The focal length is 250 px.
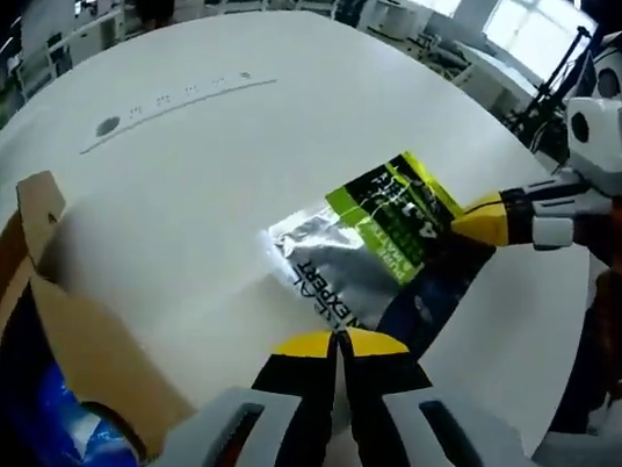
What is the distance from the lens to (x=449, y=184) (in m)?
0.241

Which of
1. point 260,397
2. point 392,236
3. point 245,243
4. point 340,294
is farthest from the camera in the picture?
point 245,243

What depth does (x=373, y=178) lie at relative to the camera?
0.173 meters

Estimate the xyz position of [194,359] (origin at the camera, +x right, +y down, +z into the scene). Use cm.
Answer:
(-7.7, 8.1, 13.1)

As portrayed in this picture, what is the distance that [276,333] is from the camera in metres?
0.148

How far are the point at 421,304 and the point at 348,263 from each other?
2.21 inches

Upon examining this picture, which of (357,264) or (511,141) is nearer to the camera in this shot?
(357,264)

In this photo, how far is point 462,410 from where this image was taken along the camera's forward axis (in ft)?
0.145

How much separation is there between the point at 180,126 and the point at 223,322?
0.214 m

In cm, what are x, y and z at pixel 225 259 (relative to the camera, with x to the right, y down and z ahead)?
(-6.1, 1.9, 16.8)

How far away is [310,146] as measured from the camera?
0.236m

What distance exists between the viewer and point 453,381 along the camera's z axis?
137mm

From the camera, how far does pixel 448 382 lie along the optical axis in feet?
0.448

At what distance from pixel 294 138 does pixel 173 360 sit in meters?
0.224

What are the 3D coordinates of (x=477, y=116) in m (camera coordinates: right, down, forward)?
(0.332, -0.236, 0.371)

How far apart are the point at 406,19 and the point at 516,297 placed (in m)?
4.914

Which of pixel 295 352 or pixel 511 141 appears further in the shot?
pixel 511 141

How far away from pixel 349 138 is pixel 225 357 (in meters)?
0.237

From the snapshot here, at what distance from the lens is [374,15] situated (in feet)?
9.693

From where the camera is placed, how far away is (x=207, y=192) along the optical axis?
7.59 inches

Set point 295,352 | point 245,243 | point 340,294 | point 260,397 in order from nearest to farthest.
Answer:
point 260,397
point 295,352
point 340,294
point 245,243

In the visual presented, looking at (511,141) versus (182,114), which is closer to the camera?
(182,114)

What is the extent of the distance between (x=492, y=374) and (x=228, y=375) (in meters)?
0.204
